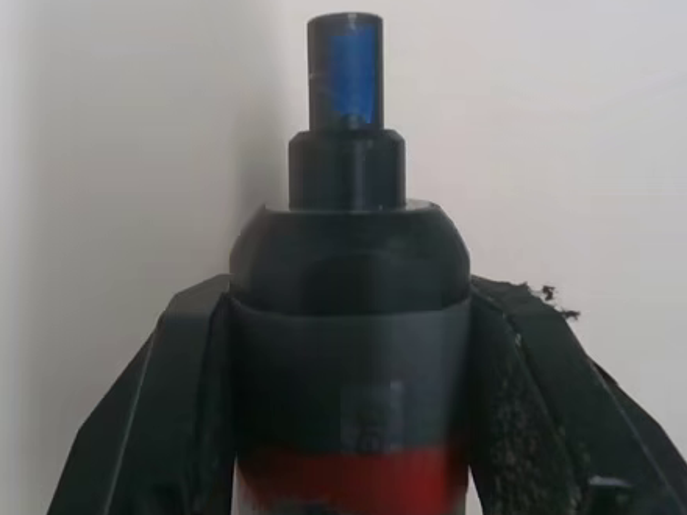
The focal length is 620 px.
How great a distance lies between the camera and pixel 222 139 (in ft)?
0.44

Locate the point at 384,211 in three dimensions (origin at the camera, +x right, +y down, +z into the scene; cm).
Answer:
(0.5, -0.6, 7.9)

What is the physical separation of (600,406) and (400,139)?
39 millimetres

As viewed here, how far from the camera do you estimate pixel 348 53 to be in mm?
78

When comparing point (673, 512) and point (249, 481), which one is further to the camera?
point (249, 481)

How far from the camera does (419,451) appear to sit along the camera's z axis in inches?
3.03

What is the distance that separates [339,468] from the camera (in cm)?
7.5

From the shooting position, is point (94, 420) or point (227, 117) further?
point (227, 117)

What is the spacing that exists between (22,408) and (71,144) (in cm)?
5.8

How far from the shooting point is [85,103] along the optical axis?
133mm

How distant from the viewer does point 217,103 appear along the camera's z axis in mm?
136

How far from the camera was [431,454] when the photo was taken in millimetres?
78

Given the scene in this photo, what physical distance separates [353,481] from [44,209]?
0.09 metres

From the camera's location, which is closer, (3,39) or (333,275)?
(333,275)

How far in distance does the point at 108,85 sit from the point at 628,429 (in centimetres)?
12.1

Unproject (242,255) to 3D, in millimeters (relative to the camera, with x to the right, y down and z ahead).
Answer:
(-14, 0, 81)

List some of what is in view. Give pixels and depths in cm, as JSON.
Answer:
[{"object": "electric screwdriver", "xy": [348, 330], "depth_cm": 7.4}]

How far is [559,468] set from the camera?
64mm
